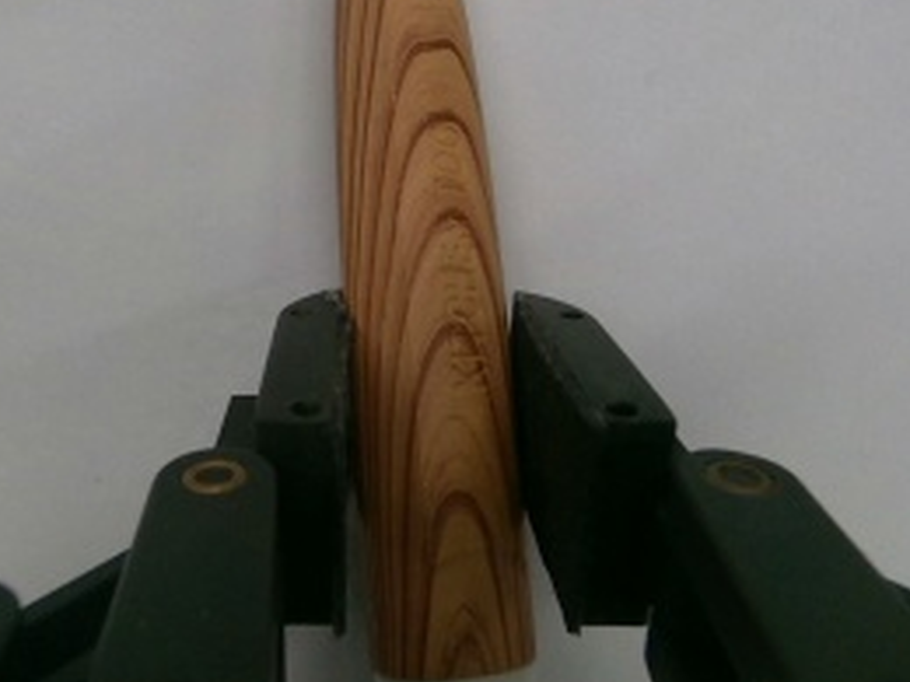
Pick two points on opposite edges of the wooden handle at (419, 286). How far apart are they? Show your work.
Real size ≈ 1.8 cm
Edges: (347, 293), (497, 280)
Size in pixels = sqrt((497 - 347)^2 + (293 - 280)^2) = 151 px
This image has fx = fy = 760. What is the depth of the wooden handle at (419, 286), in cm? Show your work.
Depth = focal length * real size / size in pixels = 760 * 1.8 / 151 = 9.1 cm
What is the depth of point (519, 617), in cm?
8.2
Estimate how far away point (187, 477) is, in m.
0.069
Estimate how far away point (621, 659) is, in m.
0.099
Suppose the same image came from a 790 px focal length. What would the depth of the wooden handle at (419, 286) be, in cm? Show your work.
Depth = focal length * real size / size in pixels = 790 * 1.8 / 151 = 9.4 cm
